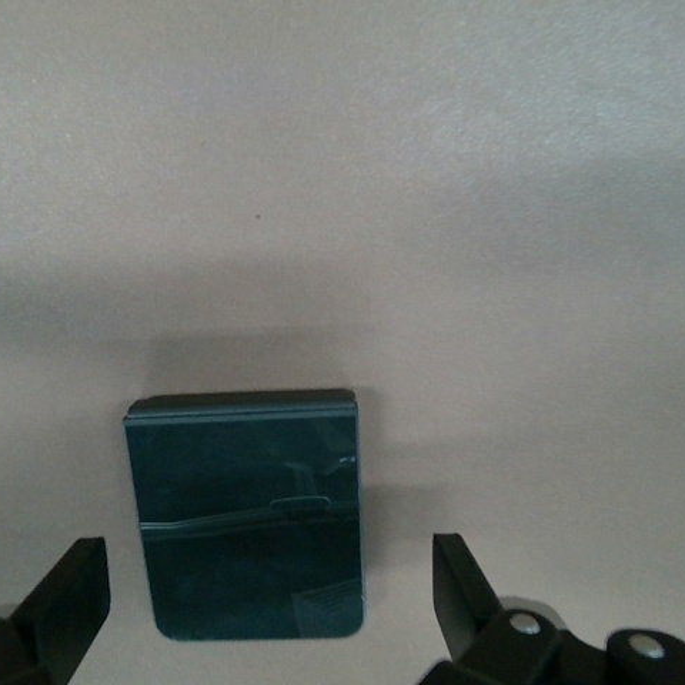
What width must the gripper clear to close on the black phone? 0.068 m.
Guess how far the black phone is from the lens. 0.170 m.
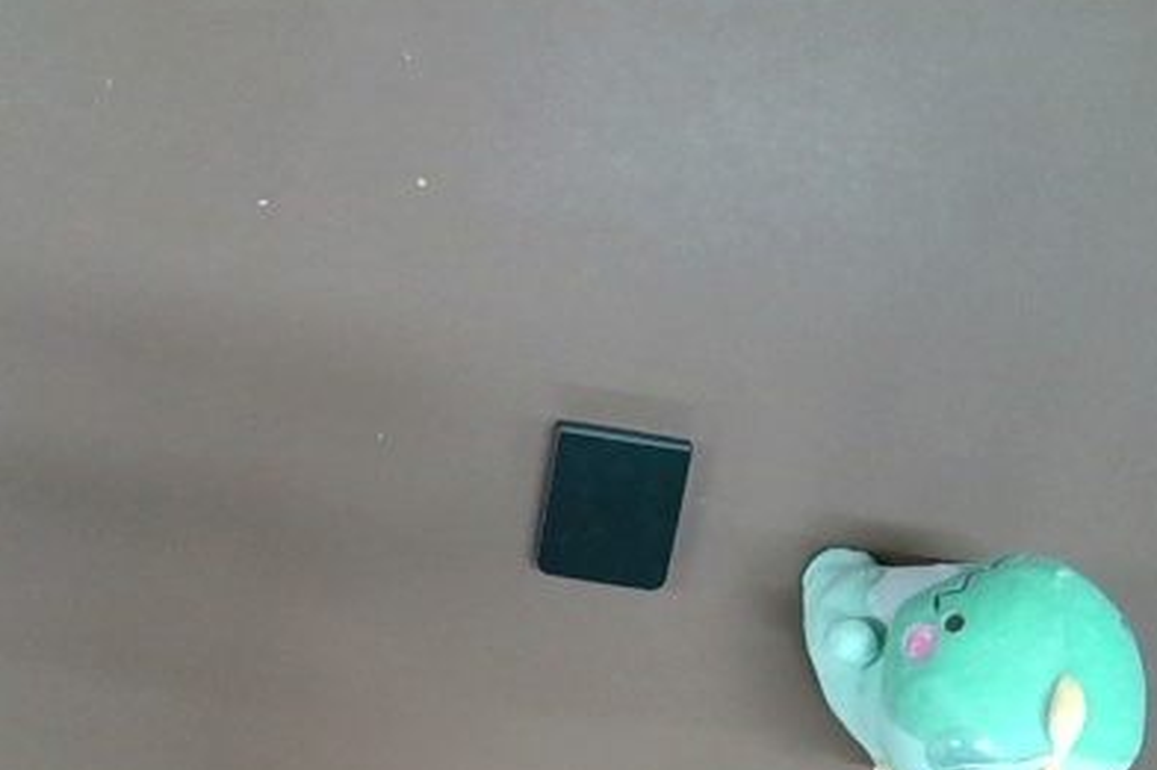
What width must the gripper clear to close on the phone? 0.074 m.
Guess how far the phone is from the lens. 0.615 m.
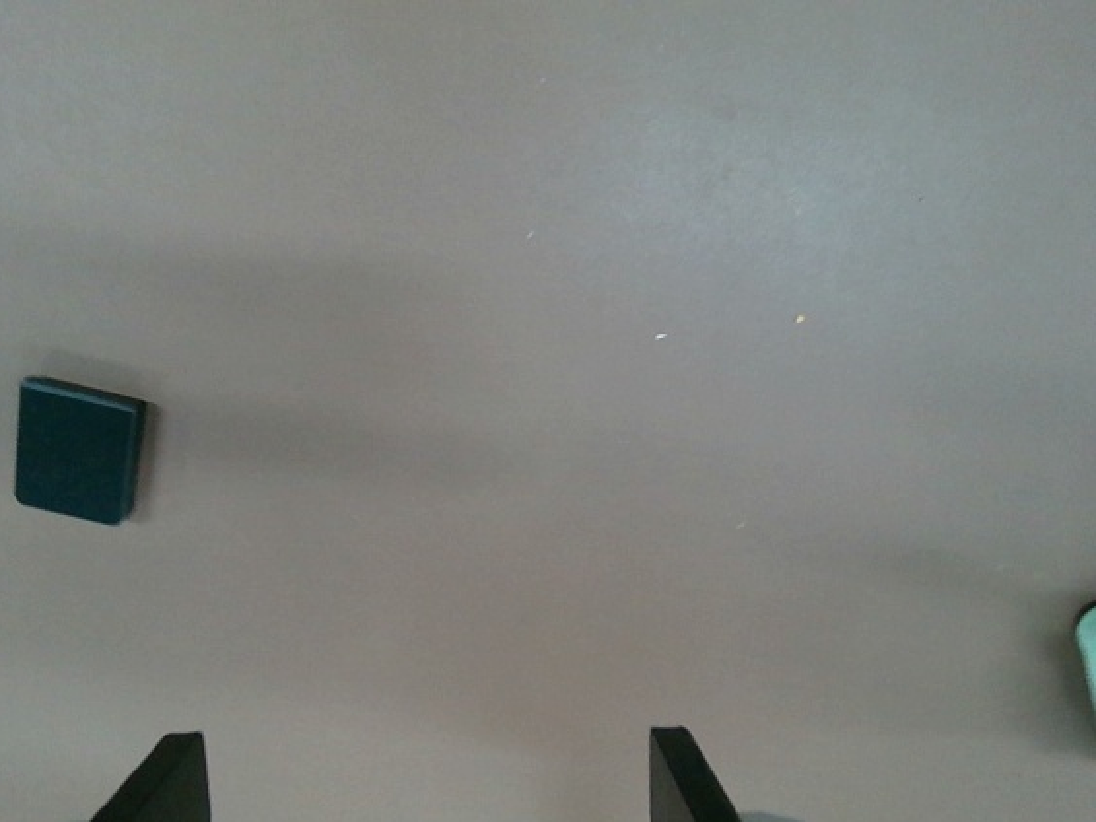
Guess how far the phone is from the lens. 0.465 m.
